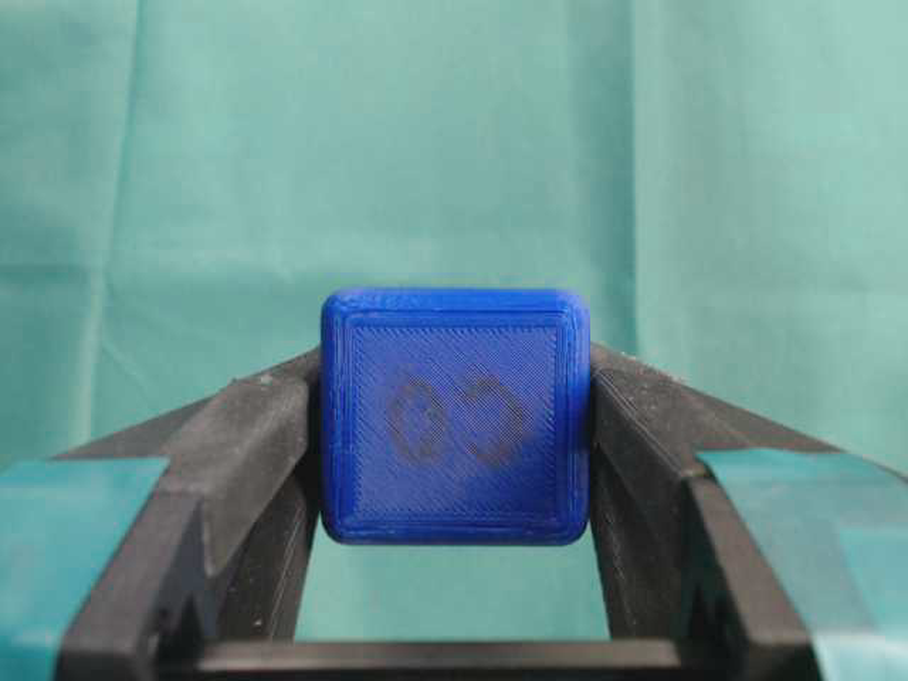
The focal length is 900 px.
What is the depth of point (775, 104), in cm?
43.1
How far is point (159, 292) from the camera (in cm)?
40.9
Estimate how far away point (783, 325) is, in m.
0.411
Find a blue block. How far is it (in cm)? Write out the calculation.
Location: (456, 389)
Endpoints: (324, 417), (585, 417)
Span in the image = 585 - 324 = 261 px
True span ≈ 3.9 cm
Distance from the camera = focal length · true span / span in the image = 900 · 3.9 / 261 = 13.4 cm
